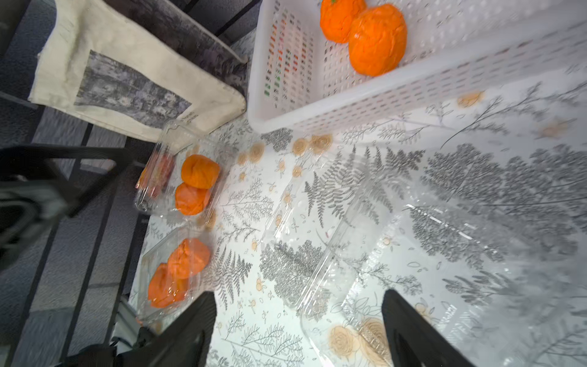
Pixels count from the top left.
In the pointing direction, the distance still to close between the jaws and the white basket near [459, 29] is 216 mm.
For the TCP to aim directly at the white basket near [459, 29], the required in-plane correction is 180 mm right and 130 mm up.
